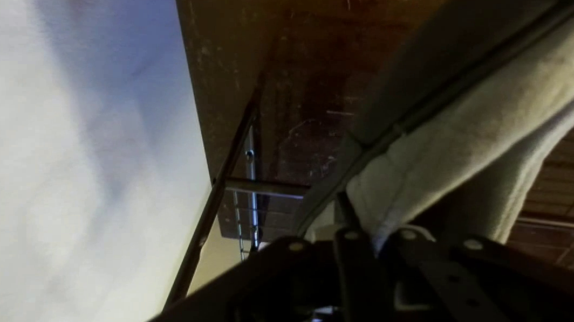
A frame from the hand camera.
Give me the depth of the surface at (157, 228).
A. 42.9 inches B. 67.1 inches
A. 42.9 inches
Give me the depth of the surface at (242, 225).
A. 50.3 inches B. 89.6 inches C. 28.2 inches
C. 28.2 inches
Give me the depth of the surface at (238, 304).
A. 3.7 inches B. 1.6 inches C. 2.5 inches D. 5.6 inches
A. 3.7 inches
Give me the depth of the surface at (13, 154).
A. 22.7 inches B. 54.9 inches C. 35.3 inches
A. 22.7 inches
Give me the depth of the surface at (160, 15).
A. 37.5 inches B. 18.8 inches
A. 37.5 inches
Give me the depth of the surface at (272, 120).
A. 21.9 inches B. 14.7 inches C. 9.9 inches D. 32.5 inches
A. 21.9 inches
